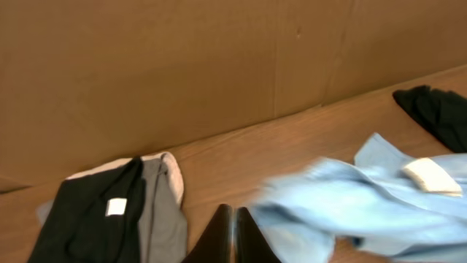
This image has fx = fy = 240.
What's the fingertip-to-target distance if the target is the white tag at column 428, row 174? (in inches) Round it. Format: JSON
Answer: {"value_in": 10}
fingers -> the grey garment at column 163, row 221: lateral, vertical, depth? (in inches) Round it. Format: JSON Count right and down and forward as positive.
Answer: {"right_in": -5, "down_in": 11, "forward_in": 10}
